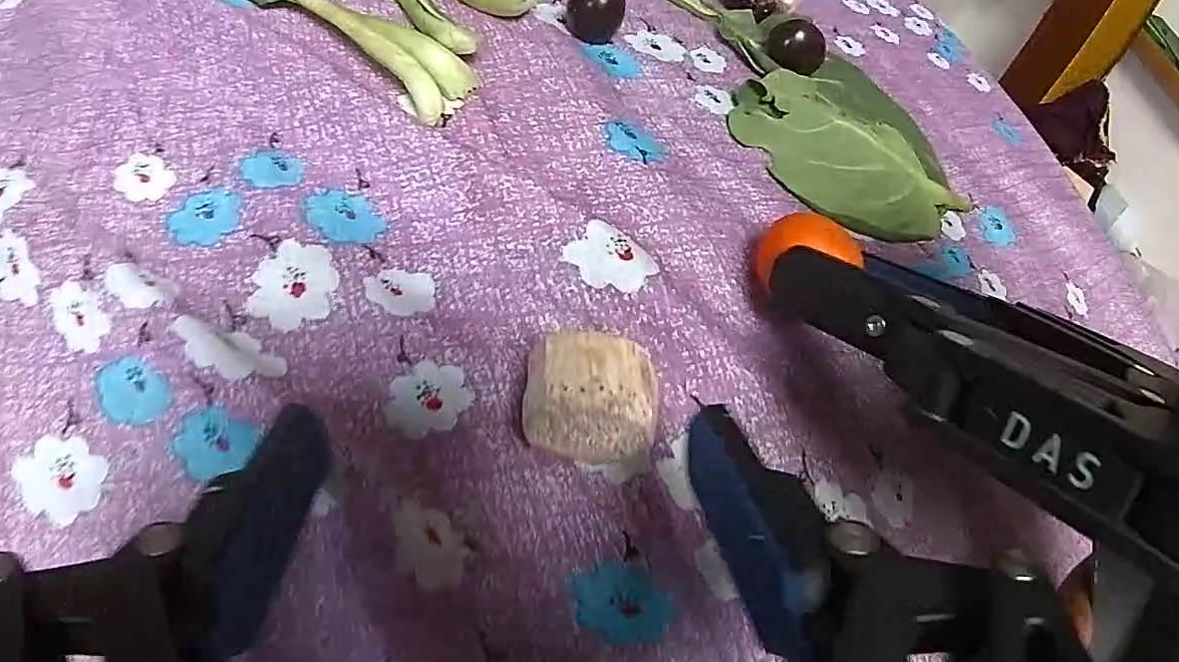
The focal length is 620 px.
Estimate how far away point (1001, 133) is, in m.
0.279
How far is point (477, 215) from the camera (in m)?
0.174
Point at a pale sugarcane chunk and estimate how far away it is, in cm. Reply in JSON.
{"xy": [589, 398], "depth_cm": 12.2}
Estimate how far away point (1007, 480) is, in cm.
7.4
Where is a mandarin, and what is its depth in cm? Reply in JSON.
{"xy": [810, 235], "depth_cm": 16.2}
